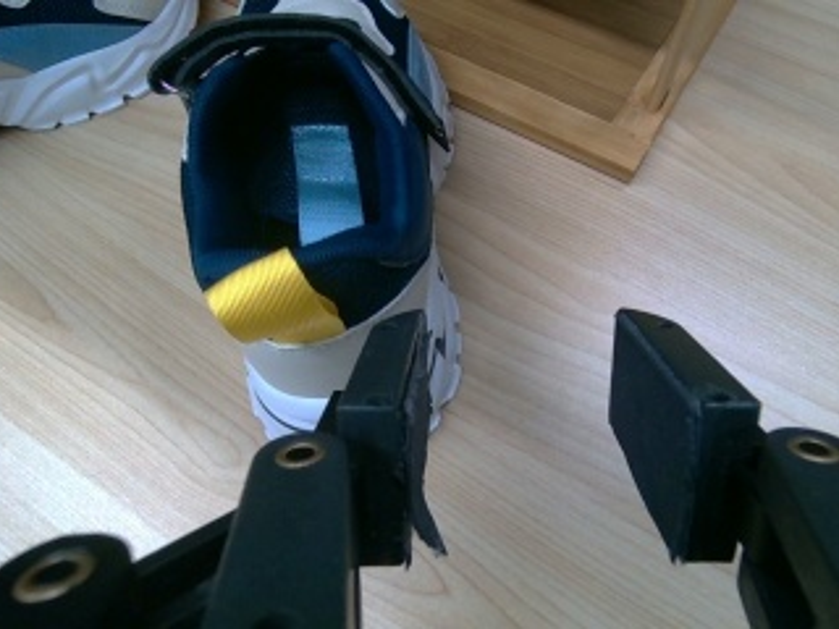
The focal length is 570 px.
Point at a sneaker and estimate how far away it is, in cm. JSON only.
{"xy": [305, 82], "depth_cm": 21.2}
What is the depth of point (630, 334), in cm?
9.4
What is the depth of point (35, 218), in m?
0.258
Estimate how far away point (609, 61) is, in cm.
28.6
